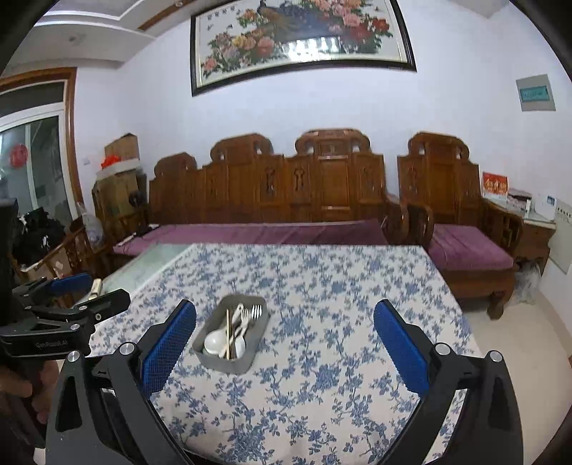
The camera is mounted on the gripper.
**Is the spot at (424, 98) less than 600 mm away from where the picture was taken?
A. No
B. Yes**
A

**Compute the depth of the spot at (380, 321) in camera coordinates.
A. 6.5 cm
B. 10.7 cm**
B

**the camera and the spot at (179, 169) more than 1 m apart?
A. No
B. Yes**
B

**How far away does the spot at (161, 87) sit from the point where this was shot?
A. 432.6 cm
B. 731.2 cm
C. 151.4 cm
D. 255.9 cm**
C

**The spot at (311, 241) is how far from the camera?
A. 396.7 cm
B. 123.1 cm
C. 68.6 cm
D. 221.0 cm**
B

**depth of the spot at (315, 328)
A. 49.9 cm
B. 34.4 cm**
A

